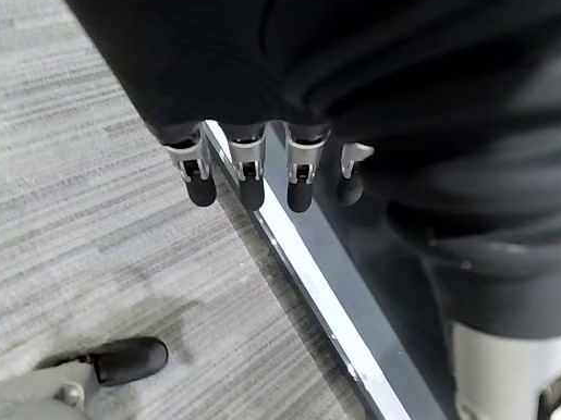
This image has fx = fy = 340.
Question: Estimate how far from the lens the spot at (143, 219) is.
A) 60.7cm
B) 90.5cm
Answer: A) 60.7cm

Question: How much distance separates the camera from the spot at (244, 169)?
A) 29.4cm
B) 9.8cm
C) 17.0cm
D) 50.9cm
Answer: C) 17.0cm

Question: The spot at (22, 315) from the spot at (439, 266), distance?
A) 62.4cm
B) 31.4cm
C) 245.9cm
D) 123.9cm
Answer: A) 62.4cm

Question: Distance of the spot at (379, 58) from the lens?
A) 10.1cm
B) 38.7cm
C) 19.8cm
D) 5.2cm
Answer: D) 5.2cm

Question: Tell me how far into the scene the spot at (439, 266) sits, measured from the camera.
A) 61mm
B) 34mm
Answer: A) 61mm

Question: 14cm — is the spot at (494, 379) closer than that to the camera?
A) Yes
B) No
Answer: A) Yes

